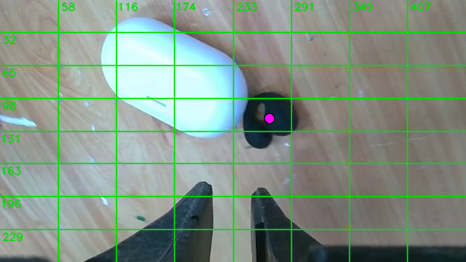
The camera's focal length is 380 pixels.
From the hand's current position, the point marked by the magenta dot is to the right.
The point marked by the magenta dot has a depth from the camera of 16.4 cm.
